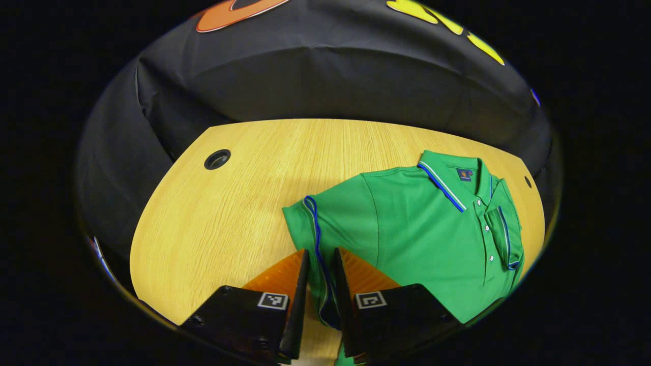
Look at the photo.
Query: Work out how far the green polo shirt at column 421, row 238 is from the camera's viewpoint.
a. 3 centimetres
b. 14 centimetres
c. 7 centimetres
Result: b
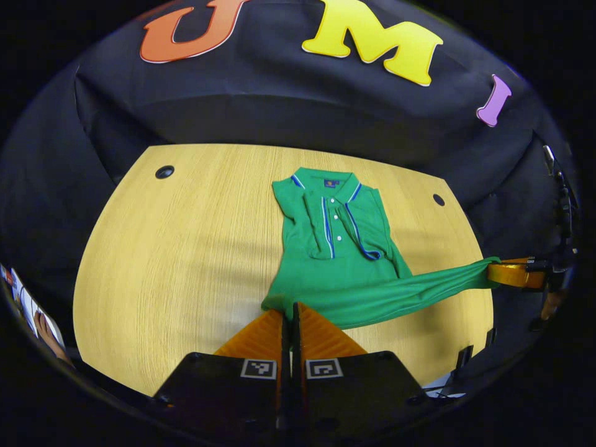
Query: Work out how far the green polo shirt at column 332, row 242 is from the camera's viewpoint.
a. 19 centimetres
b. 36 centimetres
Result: b
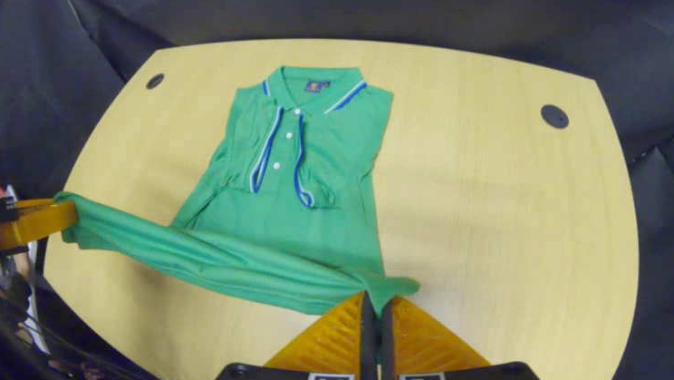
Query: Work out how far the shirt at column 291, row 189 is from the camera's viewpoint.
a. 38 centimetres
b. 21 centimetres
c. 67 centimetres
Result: a
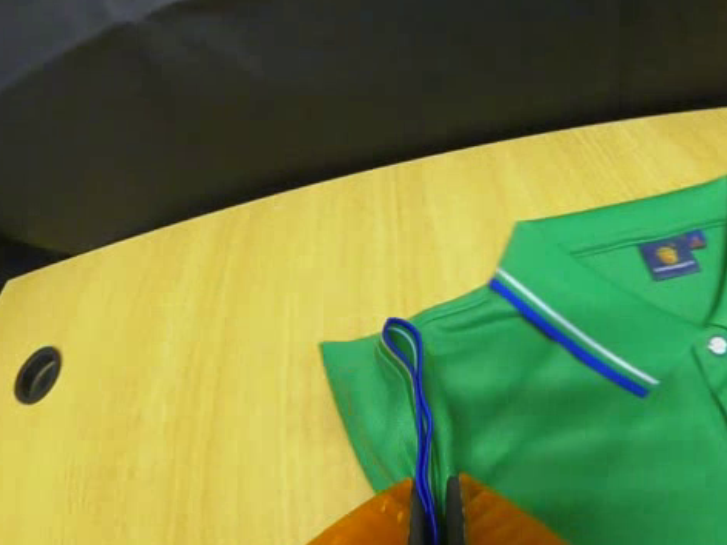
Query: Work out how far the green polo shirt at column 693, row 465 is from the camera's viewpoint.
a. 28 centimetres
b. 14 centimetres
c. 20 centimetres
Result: b
